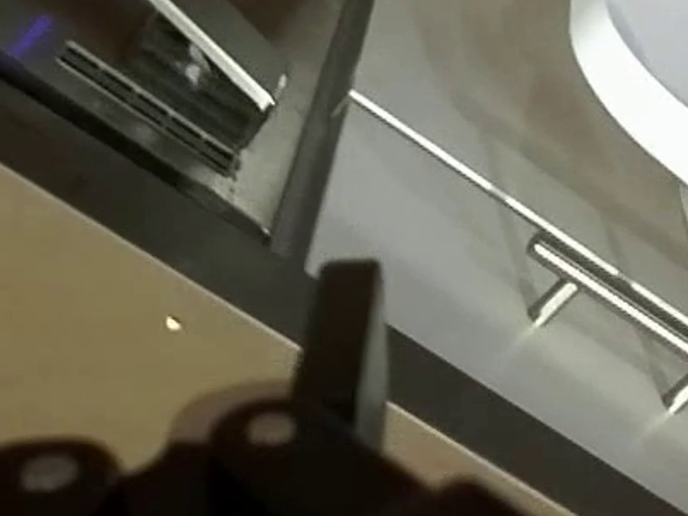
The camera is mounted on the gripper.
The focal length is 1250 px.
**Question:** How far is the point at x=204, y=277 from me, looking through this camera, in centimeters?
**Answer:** Its depth is about 40.3 cm.

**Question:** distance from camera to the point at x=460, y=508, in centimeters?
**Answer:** I'd estimate 9.7 cm.

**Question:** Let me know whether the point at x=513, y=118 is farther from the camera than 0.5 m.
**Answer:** yes

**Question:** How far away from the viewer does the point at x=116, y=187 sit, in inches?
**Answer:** Maybe 16.0 in.

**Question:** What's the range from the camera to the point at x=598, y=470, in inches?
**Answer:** Roughly 18.0 in.

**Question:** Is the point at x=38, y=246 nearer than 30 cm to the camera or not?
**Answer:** no

